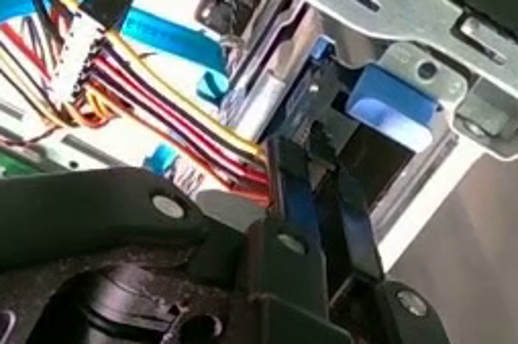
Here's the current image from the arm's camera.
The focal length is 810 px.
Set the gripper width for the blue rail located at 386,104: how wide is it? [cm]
1.0 cm
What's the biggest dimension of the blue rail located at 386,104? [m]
0.016 m
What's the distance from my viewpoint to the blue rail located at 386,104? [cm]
14.7 cm
